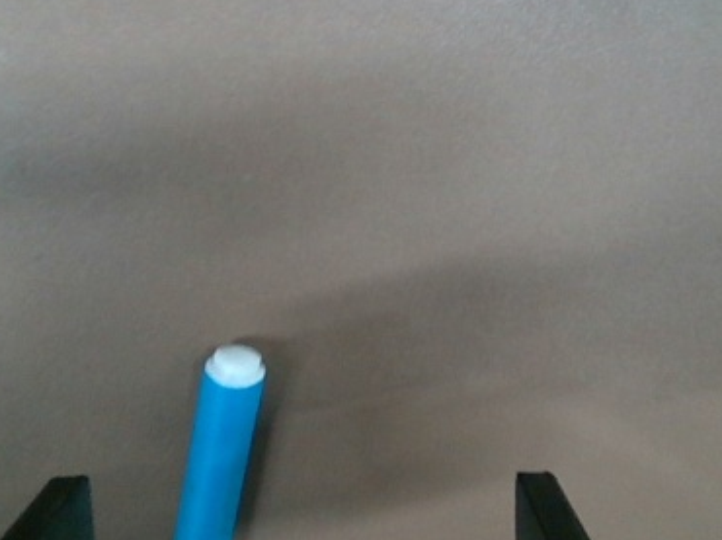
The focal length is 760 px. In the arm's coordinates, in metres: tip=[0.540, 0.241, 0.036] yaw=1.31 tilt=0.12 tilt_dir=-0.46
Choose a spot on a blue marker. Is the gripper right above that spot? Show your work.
Blue marker: at (217, 503)
Spot straight below the gripper: (316, 397)
Error right in the image ≈ -0.026 m
Error up in the image ≈ -0.026 m
Image right, in the arm's axes = (cos(yaw), sin(yaw)) = (cos(1.31), sin(1.31)) = (0.258, 0.966)
Image up, in the arm's axes = (-sin(yaw), cos(yaw)) = (-0.966, 0.258)
Move = error right × image right + error up × image up = -0.026 × (0.258, 0.966) + (-0.026) × (-0.966, 0.258) = (0.018, -0.032) m
Goal = tip + move = (0.540, 0.241) + (0.018, -0.032) = (0.558, 0.209) m
Distance to move = √(0.018² + (-0.032)²) = 0.037 m
Lined up (within 0.02 m)? 0.037 ≥ 0.02, so no
